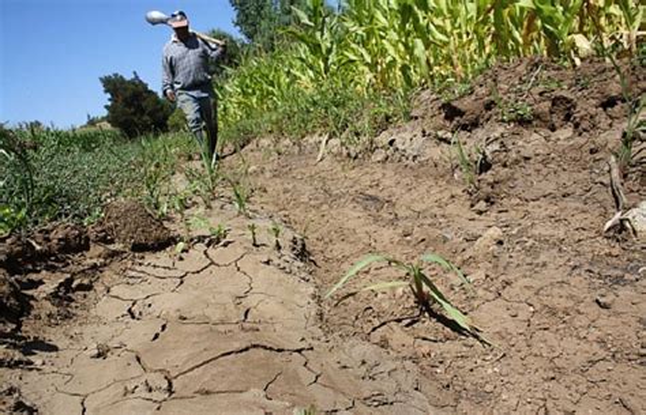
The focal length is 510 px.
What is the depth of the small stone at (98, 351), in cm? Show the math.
Endpoints: (87, 352), (110, 350)
True size: about 8.3 cm
Size in the image = sqrt((110 - 87)^2 + (352 - 350)^2) = 23 px
Distance = focal length * true size / size in the image = 510 * 8.3 / 23 = 184.0 cm
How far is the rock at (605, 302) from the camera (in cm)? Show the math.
Endpoints: (594, 299), (614, 299)
True size: about 6.9 cm
Size in the image = 614 - 594 = 20 px
Distance = focal length * true size / size in the image = 510 * 6.9 / 20 = 175.9 cm
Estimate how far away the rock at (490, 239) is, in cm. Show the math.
Endpoints: (474, 254), (501, 228)
True size: about 16.5 cm
Size in the image = sqrt((501 - 474)^2 + (254 - 228)^2) = 37 px
Distance = focal length * true size / size in the image = 510 * 16.5 / 37 = 227.4 cm
